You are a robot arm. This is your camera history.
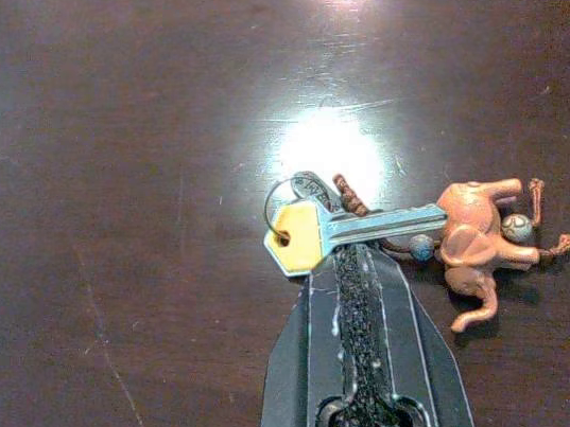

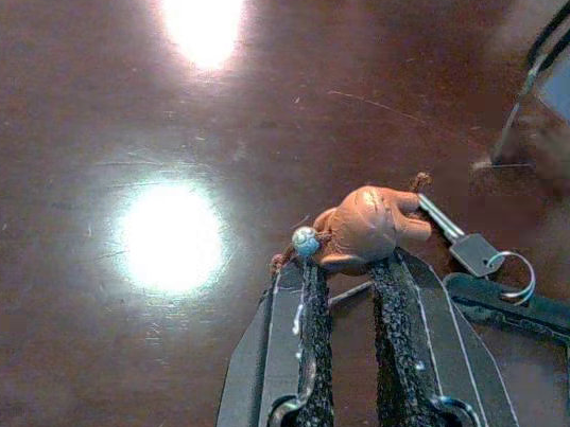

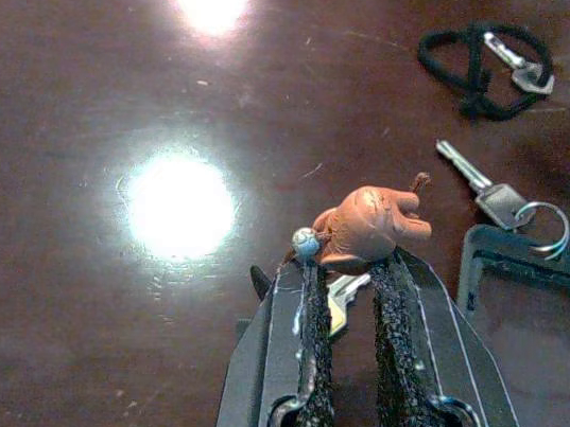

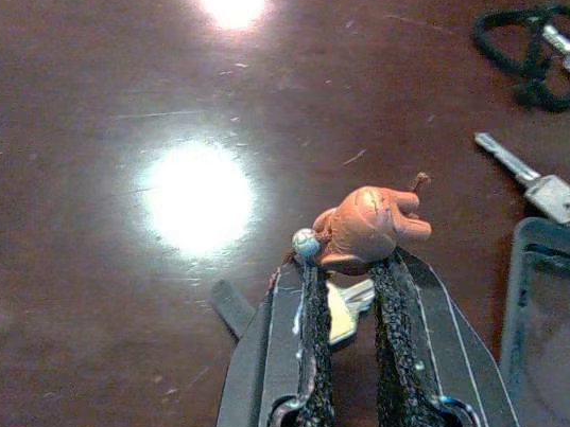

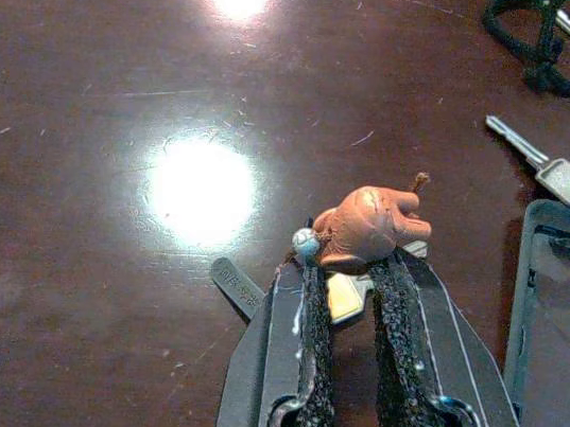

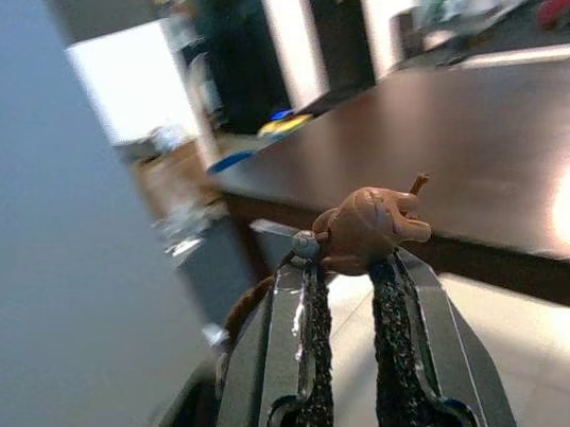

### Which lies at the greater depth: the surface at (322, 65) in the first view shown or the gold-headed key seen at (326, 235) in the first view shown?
surface at (322, 65) in the first view shown

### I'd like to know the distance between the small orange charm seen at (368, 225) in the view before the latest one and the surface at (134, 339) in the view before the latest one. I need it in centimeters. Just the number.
8.0

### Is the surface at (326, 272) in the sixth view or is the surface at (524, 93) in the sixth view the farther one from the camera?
surface at (524, 93) in the sixth view

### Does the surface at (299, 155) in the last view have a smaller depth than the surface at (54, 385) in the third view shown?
no

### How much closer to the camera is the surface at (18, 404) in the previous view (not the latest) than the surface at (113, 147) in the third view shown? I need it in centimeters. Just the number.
5.2

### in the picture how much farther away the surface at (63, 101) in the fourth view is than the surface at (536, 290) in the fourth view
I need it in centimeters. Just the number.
3.1

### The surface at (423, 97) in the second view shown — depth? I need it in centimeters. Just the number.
24.0

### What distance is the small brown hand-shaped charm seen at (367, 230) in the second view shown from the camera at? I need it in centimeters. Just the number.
8.8

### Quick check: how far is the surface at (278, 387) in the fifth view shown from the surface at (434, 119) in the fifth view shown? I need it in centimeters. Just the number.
13.2

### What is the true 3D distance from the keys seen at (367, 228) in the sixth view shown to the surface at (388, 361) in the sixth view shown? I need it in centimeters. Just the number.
2.9

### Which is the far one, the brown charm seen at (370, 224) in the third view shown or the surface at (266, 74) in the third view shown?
surface at (266, 74) in the third view shown

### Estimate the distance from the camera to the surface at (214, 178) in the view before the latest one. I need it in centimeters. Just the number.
15.1

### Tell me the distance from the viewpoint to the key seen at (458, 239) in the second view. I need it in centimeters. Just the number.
18.8

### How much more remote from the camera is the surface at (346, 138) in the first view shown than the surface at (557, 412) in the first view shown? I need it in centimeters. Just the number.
4.5

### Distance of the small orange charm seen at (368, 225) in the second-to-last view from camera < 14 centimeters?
yes

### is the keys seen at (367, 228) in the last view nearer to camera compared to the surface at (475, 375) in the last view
no

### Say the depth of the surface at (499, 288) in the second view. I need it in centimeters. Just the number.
17.4

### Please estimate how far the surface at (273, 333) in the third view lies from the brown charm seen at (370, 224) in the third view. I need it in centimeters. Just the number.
2.9

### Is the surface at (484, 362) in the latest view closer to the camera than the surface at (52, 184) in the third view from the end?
yes

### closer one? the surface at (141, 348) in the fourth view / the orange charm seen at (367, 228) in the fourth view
orange charm seen at (367, 228) in the fourth view

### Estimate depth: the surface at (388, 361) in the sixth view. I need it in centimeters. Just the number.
7.7

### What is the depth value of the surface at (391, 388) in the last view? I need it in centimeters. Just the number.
7.4

